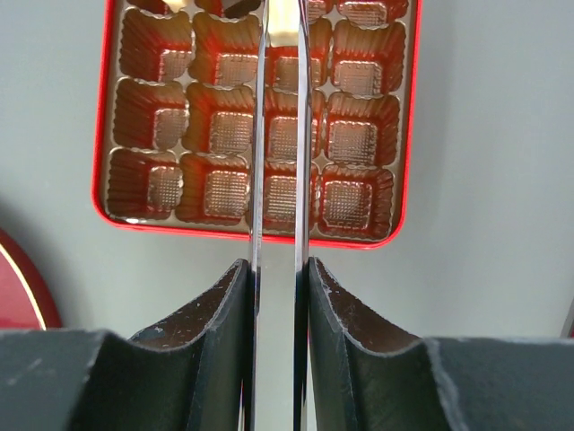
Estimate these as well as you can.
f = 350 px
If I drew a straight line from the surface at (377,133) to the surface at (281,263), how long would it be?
11.4 cm
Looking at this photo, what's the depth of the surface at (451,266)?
24.8 cm
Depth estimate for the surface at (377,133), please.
24.5 cm
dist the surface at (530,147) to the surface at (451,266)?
10.0 cm
